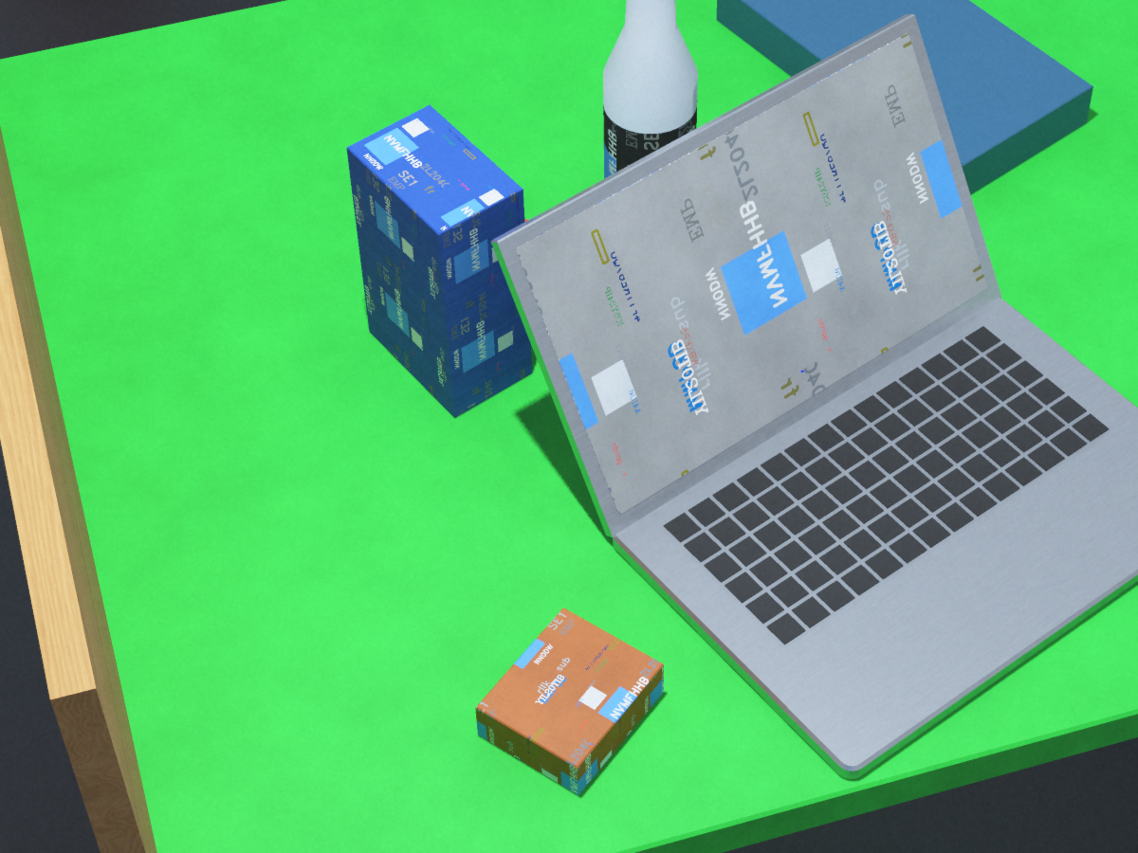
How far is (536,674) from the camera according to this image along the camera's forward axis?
52.84 inches

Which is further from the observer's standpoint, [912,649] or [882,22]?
[882,22]

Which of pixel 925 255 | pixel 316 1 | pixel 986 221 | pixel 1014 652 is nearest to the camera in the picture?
pixel 1014 652

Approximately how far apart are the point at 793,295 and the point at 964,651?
0.814ft

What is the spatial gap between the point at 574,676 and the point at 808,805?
148mm

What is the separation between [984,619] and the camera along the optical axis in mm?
1381

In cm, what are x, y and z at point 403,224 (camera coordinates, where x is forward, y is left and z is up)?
(141.8, 9.8, 12.0)

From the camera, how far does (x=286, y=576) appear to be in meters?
1.43

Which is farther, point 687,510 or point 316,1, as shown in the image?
point 316,1

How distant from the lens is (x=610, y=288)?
1.40m

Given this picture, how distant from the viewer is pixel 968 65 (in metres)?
1.66

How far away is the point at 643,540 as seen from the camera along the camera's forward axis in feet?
4.67

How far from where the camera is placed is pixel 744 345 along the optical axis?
57.20 inches

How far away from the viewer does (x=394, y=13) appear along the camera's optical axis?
69.57 inches

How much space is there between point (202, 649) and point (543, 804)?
22.7cm

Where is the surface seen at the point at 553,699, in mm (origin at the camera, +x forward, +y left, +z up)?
(1331, 9, -152)

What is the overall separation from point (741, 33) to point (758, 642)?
54.7cm
